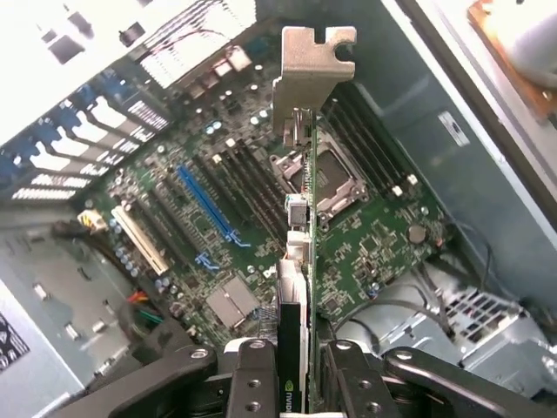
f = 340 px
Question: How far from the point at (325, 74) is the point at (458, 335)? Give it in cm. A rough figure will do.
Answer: My estimate is 33 cm.

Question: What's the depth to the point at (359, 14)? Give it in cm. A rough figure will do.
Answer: It's about 28 cm away.

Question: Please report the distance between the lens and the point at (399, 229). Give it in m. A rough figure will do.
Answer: Depth: 0.38 m.

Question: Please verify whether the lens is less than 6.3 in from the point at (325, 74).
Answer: yes

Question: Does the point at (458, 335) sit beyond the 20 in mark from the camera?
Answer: no

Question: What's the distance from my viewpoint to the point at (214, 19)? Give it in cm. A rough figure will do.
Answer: 29 cm or so.

